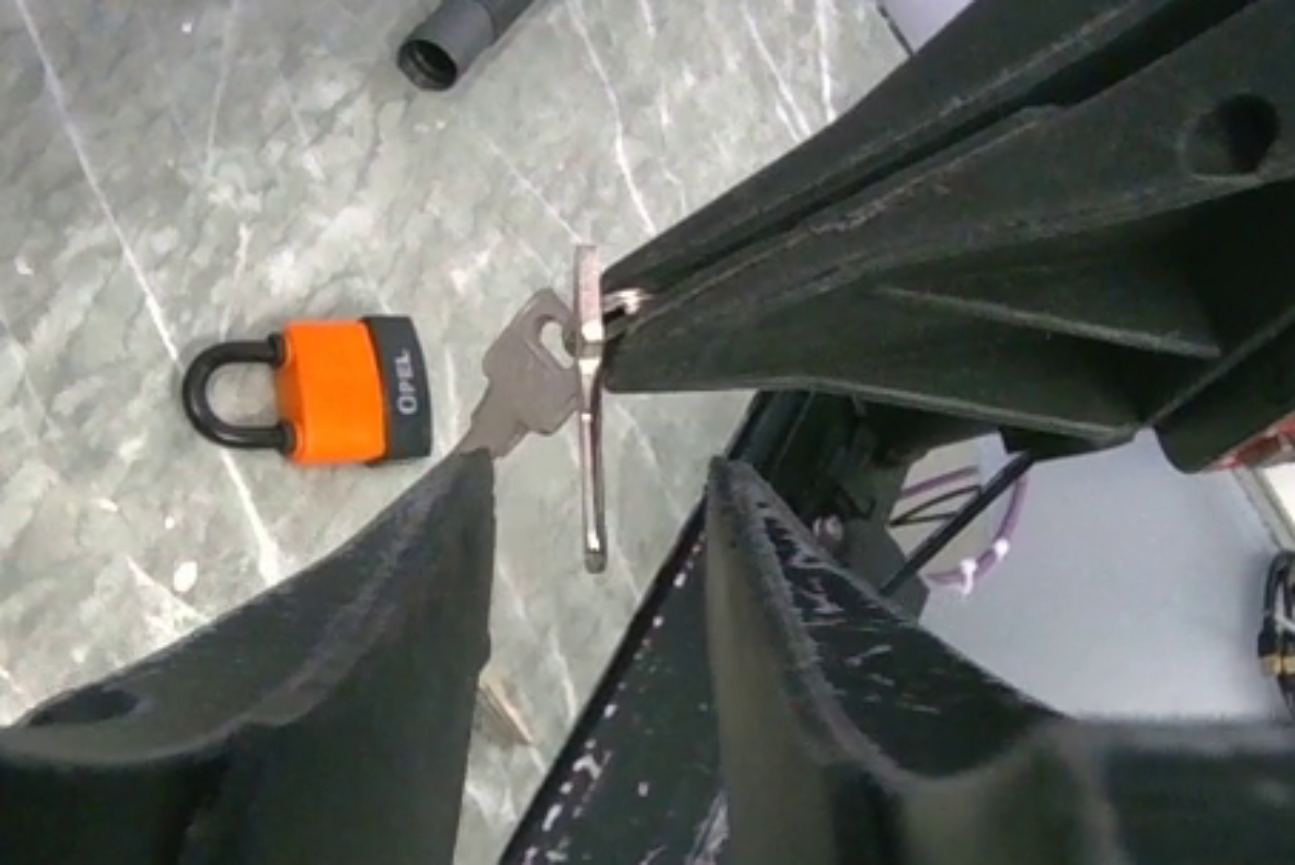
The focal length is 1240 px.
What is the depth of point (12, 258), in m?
0.331
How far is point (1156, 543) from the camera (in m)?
0.764
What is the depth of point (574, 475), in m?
0.449
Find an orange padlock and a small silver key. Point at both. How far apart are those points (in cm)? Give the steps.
Orange padlock: at (352, 389), depth ≈ 36.8 cm
Small silver key: at (529, 375), depth ≈ 15.8 cm
Offset in the image plane ≈ 7.4 cm
Depth offset = 36.8 − 15.8 = 21.0 cm
Distance = √(offset in the image plane² + depth offset²) = √(7.4² + 21.0²) = 22.3 cm
